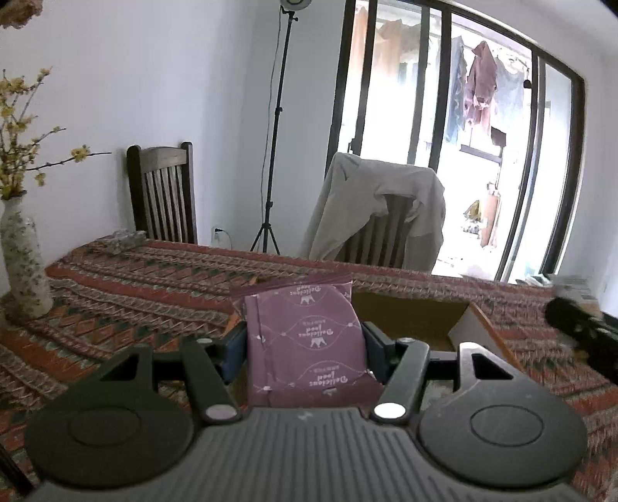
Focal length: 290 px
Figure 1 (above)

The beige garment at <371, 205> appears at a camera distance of 1.13 m.
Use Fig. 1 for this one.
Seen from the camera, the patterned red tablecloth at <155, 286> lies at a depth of 0.46 m.
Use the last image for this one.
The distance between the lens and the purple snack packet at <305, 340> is 0.13 m.
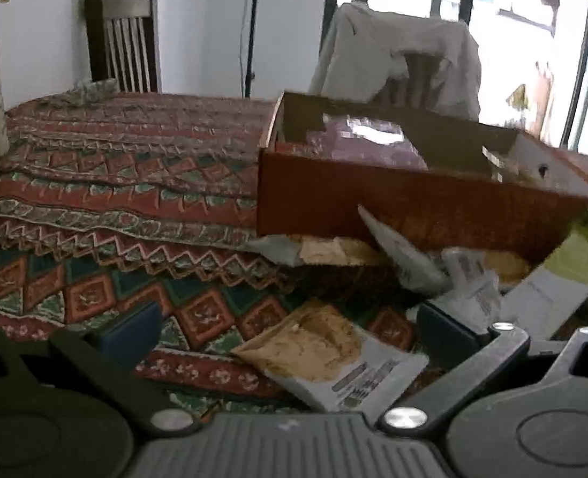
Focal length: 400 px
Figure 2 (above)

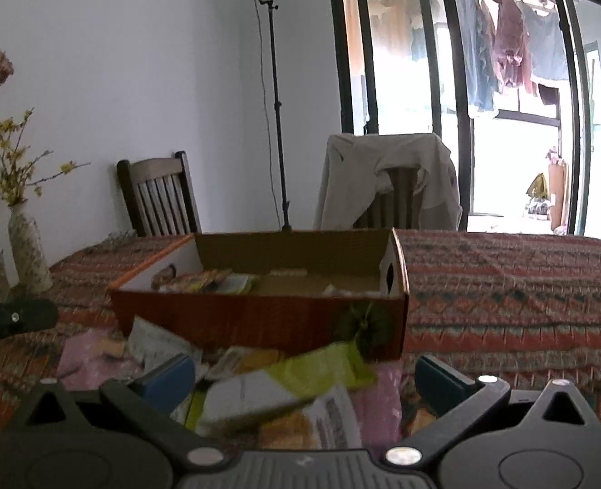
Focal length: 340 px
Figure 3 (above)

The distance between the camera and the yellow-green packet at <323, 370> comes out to 0.23 m.
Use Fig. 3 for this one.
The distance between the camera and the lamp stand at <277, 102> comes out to 1.73 m.
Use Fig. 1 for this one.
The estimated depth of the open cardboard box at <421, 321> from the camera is 0.40 m.
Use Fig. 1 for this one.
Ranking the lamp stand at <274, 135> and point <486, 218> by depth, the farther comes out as point <486, 218>.
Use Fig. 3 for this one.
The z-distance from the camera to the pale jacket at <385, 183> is 1.22 m.
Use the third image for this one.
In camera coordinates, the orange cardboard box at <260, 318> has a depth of 0.31 m.
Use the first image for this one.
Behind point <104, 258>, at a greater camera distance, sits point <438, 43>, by 1.04 m.
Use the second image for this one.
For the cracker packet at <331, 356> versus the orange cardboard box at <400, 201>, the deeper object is the orange cardboard box.
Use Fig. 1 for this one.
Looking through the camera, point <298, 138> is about 1.75 m away.
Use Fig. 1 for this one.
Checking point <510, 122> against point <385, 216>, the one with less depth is point <385, 216>.
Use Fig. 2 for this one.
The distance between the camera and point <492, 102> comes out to 3.46 m.
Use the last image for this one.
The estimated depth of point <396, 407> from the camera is 0.21 m.
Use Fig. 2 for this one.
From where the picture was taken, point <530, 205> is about 0.28 m away.
